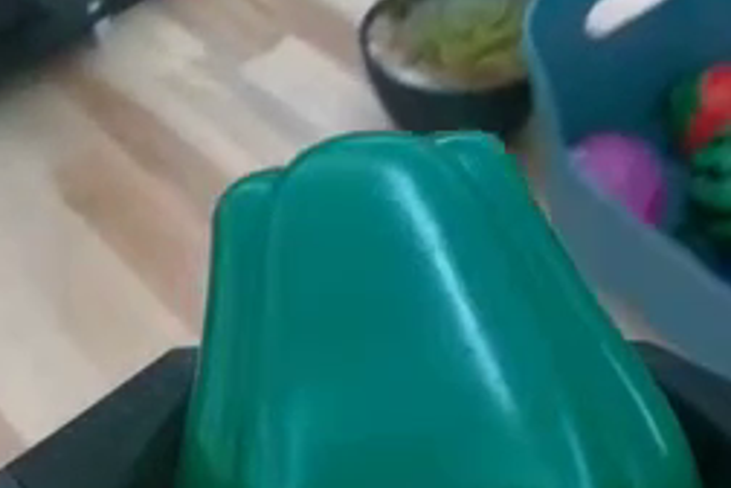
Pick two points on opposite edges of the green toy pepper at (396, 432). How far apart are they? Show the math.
True span ≈ 4.1 cm
Opposite edges: (187, 432), (680, 432)
Apparent span = 680 - 187 = 493 px
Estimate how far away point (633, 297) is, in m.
0.38
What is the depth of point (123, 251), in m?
0.47
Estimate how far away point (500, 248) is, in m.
0.08
